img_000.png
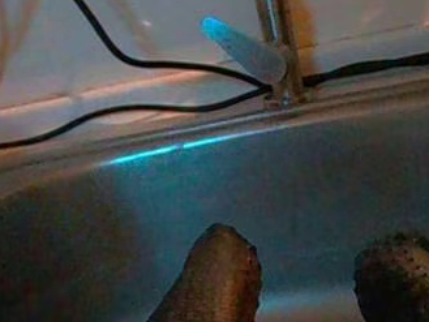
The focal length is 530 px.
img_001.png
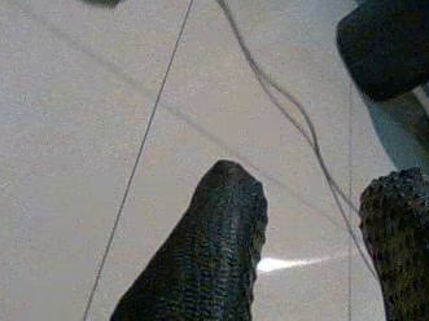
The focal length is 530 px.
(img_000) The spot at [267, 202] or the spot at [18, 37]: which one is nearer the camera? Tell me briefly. I'd say the spot at [267, 202].
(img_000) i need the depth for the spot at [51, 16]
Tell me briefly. I'd say 48.6 cm.
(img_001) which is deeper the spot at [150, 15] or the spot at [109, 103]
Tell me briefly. That would be the spot at [150, 15].
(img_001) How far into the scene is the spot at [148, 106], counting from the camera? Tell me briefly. 91.2 cm or so.
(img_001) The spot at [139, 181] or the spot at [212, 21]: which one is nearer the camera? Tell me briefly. Pretty sure it's the spot at [139, 181].
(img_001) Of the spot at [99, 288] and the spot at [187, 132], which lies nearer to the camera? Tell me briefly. The spot at [99, 288] is in front.
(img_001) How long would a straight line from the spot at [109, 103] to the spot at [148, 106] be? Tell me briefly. My estimate is 7.4 cm.
